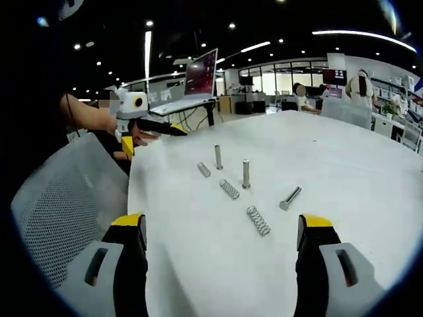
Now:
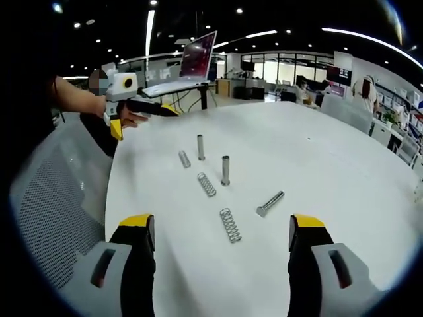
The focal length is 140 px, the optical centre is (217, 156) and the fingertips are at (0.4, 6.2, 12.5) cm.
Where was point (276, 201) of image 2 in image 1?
[295, 195]
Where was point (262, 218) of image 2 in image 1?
[285, 212]
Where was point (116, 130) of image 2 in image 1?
[128, 146]
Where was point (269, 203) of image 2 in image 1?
[290, 197]
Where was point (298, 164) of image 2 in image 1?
[308, 163]
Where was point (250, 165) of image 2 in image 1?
[265, 169]
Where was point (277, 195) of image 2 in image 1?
[294, 191]
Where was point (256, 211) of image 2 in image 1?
[278, 206]
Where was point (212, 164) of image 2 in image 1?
[229, 172]
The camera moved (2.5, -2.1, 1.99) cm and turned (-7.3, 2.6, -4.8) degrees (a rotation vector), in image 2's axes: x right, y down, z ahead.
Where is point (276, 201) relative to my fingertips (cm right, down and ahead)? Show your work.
Match in image 1: (295, 195)
Lens distortion: too large to triangulate
Depth ~ 20.3 cm
Right of the camera ~ 9.6 cm
Down from the camera ~ 7.2 cm
From the fingertips = (right, down, depth) - fingertips = (9.6, 7.2, 20.3) - (0.4, 6.2, 12.5) = (9.2, 1.0, 7.8) cm
Between the fingers? no
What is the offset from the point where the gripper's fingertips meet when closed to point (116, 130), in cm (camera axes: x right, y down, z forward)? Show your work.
Match in image 1: (128, 146)
Lens distortion: too large to triangulate
Depth ~ 20.0 cm
Right of the camera ~ -18.0 cm
Down from the camera ~ -4.7 cm
From the fingertips = (right, down, depth) - fingertips = (-18.0, -4.7, 20.0) - (0.4, 6.2, 12.5) = (-18.4, -10.9, 7.5) cm
Between the fingers? no
